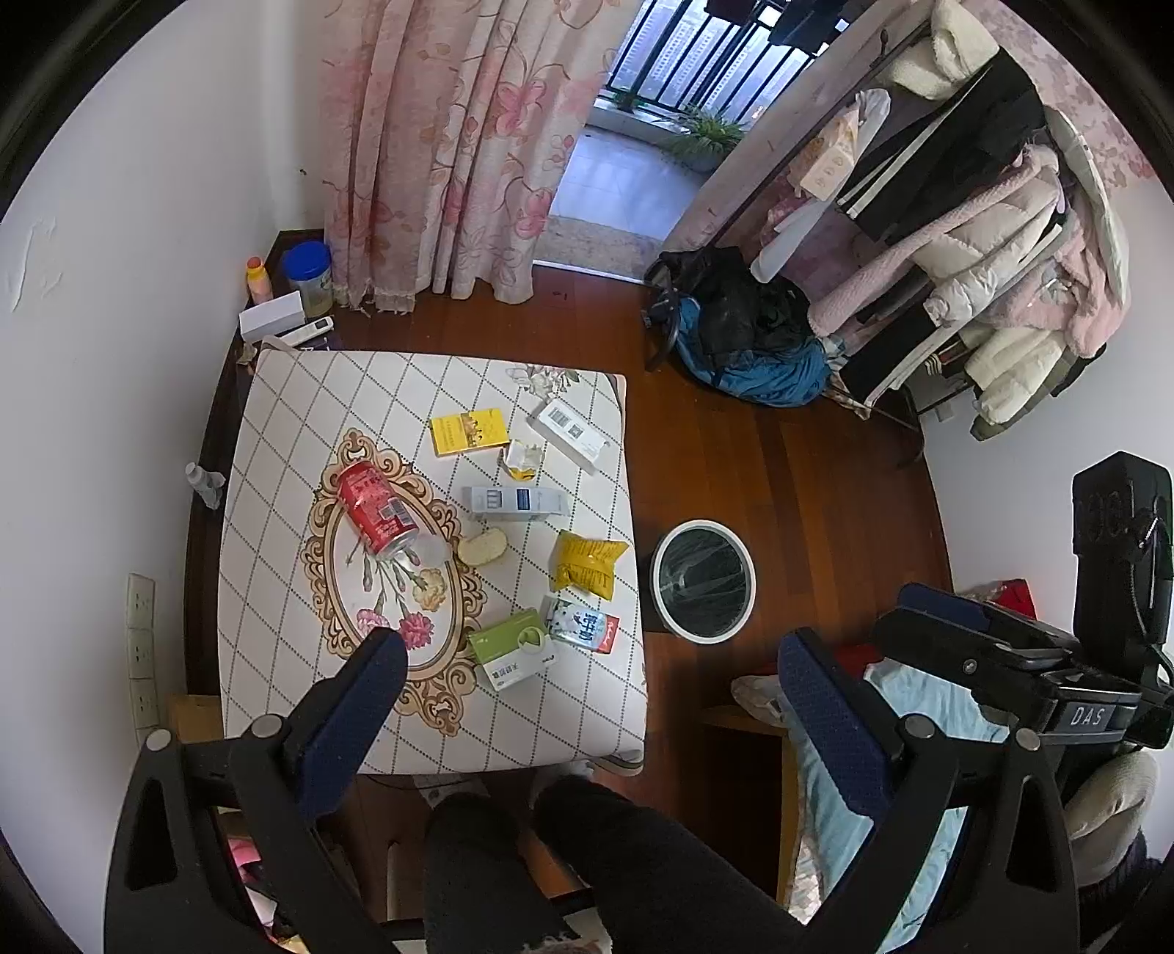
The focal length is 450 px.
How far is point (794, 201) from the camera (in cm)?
86.1
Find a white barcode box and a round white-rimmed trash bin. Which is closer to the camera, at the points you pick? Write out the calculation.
White barcode box: pixel (556, 422), depth ≈ 64.7 cm
Round white-rimmed trash bin: pixel (698, 571), depth ≈ 102.3 cm
Comparison: 64.7 < 102.3
Closer: white barcode box
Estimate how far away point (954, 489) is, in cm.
159.5
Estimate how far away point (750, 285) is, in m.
1.143
